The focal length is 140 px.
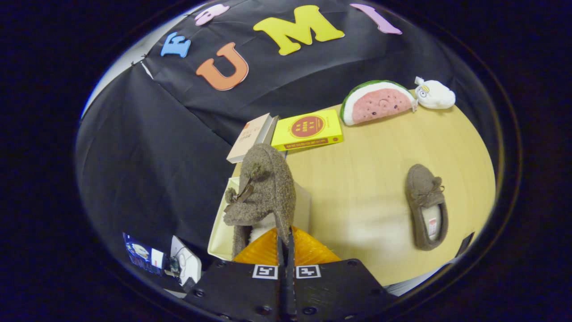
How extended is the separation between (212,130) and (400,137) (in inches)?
46.13

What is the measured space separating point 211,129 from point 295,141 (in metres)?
0.810

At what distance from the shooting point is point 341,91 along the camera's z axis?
25.59 inches

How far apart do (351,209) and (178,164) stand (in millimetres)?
1058

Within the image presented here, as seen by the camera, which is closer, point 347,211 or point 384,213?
point 384,213

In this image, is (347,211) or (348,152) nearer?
(347,211)

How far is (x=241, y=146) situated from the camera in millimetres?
613

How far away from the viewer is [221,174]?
1.048 m

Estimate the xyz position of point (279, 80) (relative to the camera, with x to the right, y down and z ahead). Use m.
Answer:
(-0.059, -0.518, 0.662)

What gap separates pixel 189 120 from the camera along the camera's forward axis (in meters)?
0.828

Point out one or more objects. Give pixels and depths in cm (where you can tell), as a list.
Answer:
- yellow book (308,129): 54.0 cm
- brown fuzzy slipper (266,188)
- open cream storage box (220,232): 31.7 cm
- wooden table (366,179): 36.2 cm
- pale book (253,136): 61.2 cm
- white plush (435,95)

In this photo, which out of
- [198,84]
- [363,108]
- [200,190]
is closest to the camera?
[363,108]

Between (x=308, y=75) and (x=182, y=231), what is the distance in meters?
1.458

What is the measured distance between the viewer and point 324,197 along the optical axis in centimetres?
39.7

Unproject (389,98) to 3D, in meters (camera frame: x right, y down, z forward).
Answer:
(0.340, -0.257, 0.355)

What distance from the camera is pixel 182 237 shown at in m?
0.725

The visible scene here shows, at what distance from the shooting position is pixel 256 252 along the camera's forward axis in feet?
0.287

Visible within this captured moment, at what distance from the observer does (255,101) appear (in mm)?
793
